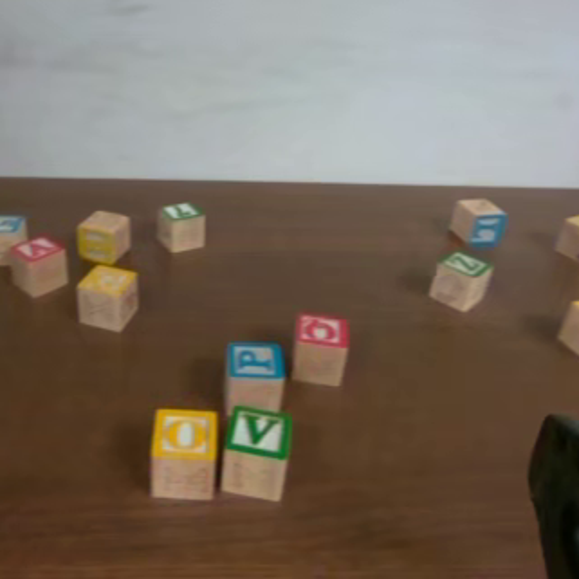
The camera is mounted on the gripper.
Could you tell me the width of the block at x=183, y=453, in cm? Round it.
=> 3 cm
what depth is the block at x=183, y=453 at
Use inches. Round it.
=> 11 in
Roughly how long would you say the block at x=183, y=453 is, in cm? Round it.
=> 4 cm
